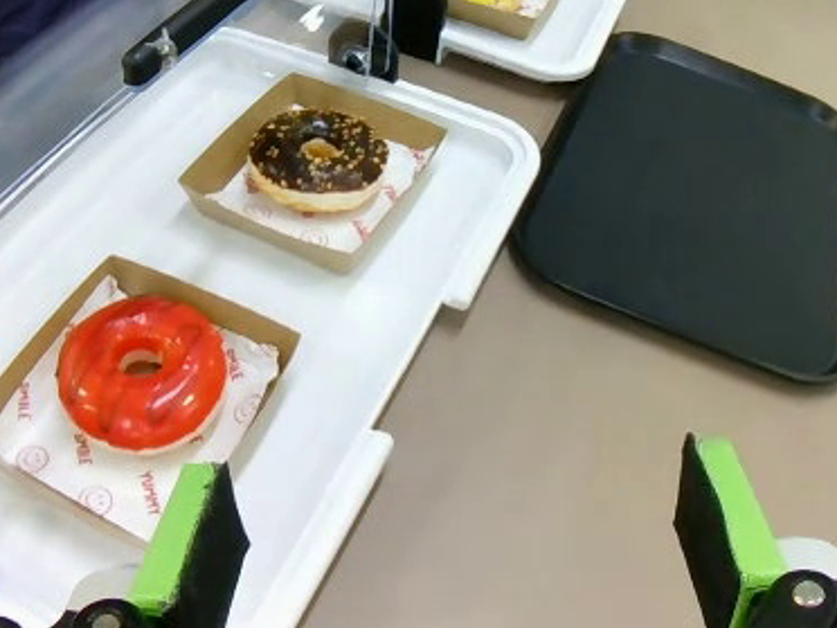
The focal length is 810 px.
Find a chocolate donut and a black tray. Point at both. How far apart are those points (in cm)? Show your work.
Chocolate donut: pixel (318, 160), depth ≈ 53.3 cm
Black tray: pixel (698, 199), depth ≈ 59.9 cm
Gap across the image ≈ 28.4 cm
Depth gap = 59.9 − 53.3 = 6.6 cm
Straight-line distance = √(gap across the image² + depth gap²) = √(28.4² + 6.6²) = 29.2 cm
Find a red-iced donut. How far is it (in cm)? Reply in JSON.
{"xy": [129, 404], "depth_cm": 39.1}
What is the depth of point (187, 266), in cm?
50.0
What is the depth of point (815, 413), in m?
0.477
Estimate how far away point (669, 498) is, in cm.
42.9
